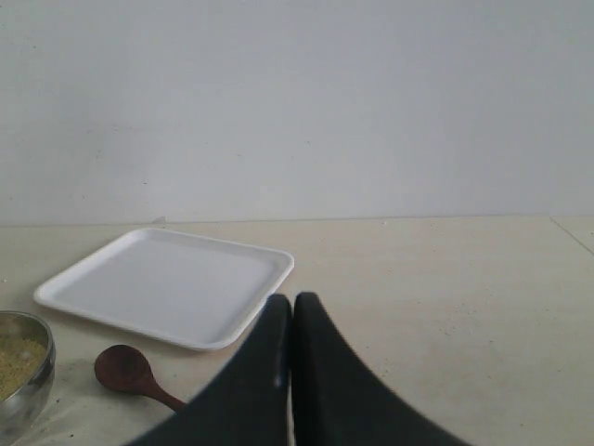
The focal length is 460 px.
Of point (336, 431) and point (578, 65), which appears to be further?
point (578, 65)

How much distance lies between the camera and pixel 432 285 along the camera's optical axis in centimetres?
53.6

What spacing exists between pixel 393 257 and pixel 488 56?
29.2 centimetres

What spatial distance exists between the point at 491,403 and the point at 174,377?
0.884 ft

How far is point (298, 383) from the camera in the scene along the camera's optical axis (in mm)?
97

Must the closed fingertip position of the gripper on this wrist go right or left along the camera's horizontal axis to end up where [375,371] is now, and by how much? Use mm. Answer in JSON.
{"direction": "right", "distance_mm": 73}

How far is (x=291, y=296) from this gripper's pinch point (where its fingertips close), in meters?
0.404

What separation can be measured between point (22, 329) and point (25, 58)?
387 millimetres

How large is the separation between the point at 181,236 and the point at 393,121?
1.113ft

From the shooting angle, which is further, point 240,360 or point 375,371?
point 375,371

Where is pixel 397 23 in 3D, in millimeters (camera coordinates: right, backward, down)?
(131, -588, -230)

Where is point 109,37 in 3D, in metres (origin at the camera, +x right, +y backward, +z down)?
(-0.240, -0.596, -0.215)

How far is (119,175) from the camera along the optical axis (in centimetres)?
68.0

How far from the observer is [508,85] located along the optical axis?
2.038 ft

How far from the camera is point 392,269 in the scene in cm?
57.0

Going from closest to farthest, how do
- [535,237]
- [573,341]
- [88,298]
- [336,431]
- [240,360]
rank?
[336,431] < [240,360] < [573,341] < [88,298] < [535,237]

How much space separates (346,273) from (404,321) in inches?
4.18

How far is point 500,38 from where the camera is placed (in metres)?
0.595

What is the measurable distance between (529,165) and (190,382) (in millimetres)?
553

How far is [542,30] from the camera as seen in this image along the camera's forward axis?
590mm

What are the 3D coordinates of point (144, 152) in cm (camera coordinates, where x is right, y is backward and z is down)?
(-21.8, -66.6, -7.4)

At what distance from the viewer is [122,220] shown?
71.2cm

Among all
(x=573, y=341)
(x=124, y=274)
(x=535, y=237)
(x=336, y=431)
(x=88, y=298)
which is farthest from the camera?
(x=535, y=237)

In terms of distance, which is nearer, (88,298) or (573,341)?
(573,341)

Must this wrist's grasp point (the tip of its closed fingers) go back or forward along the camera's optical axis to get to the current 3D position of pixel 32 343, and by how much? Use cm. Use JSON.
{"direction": "forward", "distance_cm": 26.3}

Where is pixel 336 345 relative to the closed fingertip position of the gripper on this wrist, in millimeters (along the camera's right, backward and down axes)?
(9, 31, -4)

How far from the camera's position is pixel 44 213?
706 millimetres
